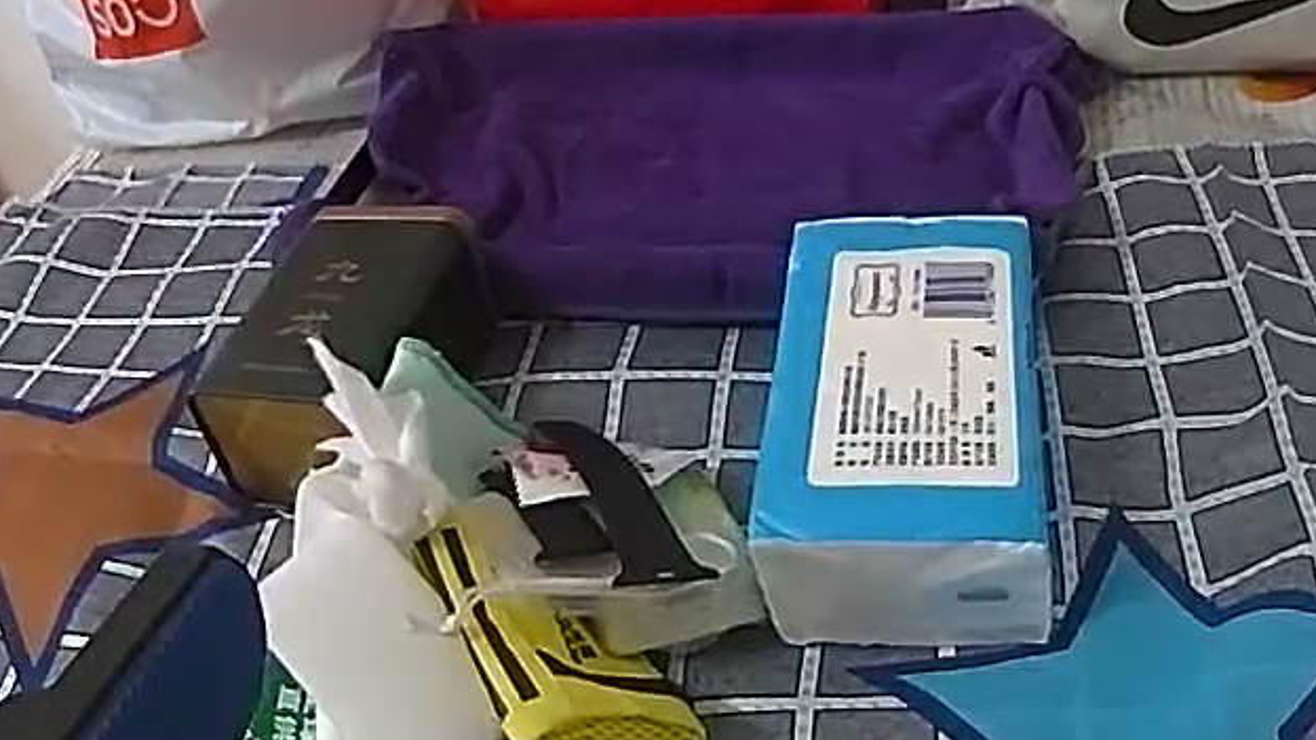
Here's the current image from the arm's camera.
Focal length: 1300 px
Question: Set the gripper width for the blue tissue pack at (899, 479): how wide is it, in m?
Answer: 0.089 m

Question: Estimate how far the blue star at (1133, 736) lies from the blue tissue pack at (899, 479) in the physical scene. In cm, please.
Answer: Close to 10.7 cm.

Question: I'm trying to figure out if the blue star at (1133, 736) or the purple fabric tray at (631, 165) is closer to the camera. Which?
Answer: The blue star is closest.

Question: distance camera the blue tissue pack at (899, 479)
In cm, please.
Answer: Maybe 38.7 cm.

